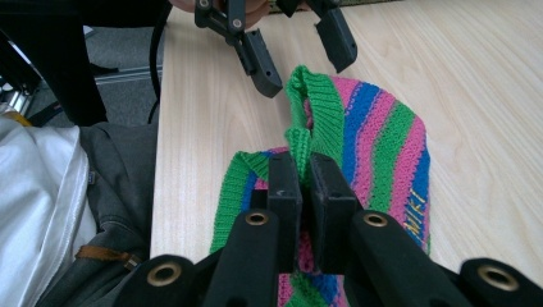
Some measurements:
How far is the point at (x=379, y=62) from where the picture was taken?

11.4 inches

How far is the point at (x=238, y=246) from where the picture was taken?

2.4 inches

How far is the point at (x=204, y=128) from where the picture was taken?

9.7 inches

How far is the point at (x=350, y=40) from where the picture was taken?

7.6 inches

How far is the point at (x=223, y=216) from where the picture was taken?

7.4 inches

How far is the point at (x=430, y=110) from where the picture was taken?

9.9 inches

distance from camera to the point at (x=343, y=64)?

8.0 inches

